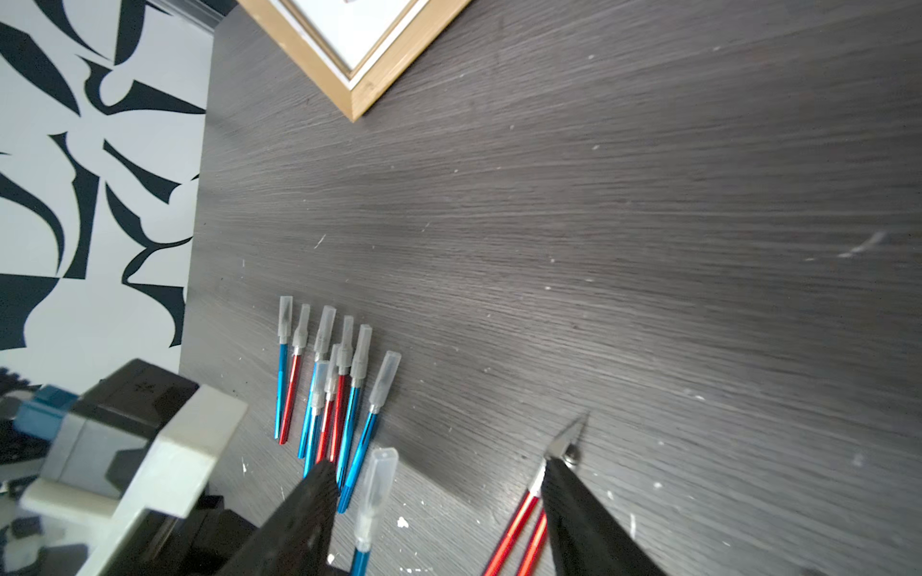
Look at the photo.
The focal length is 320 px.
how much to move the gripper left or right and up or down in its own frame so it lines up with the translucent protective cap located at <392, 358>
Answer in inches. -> Left: 1.7 in; down: 2.7 in
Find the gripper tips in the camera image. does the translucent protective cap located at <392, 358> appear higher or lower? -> Higher
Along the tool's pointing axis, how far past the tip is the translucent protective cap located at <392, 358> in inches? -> 5.4 in
